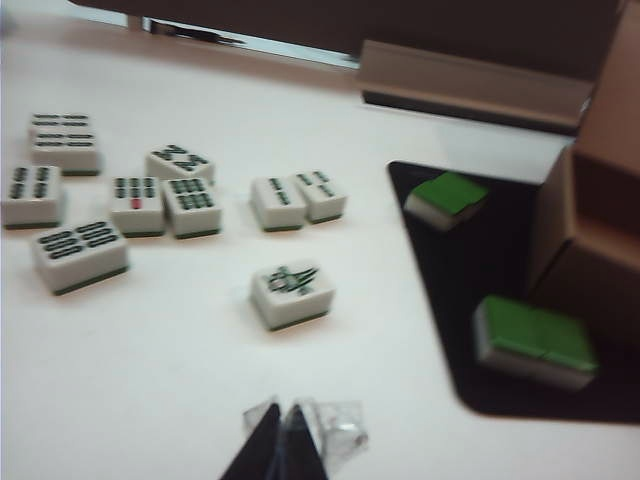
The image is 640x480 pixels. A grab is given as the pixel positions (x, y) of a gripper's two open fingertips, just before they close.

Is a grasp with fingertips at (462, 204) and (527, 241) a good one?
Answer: No

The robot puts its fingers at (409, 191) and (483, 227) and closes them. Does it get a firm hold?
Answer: Yes

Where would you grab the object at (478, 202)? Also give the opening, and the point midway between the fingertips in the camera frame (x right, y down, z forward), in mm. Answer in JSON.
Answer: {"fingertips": [[417, 181], [492, 230]], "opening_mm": 87, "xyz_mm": [115, -34, 421]}

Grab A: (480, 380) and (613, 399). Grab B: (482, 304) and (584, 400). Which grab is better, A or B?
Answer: B

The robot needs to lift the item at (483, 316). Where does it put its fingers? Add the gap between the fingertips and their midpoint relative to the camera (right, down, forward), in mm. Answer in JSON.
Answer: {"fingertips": [[461, 338], [595, 380]], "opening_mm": 85, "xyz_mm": [125, 74, 285]}

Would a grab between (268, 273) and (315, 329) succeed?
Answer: Yes

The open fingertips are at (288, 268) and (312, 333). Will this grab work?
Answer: Yes

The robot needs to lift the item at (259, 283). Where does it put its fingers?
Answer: [[227, 317], [344, 284]]

